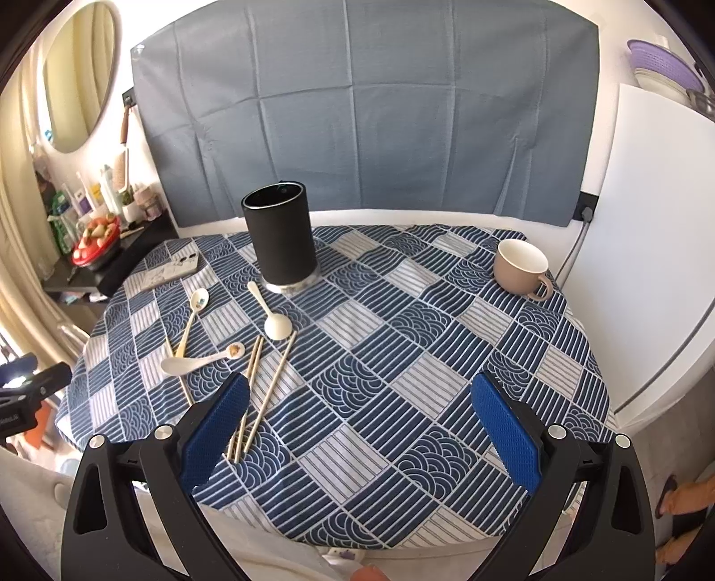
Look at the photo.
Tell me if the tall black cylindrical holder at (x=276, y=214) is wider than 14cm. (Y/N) N
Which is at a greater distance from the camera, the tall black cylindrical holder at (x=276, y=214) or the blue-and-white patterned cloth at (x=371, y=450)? For the tall black cylindrical holder at (x=276, y=214) versus the blue-and-white patterned cloth at (x=371, y=450), the deeper object is the tall black cylindrical holder.
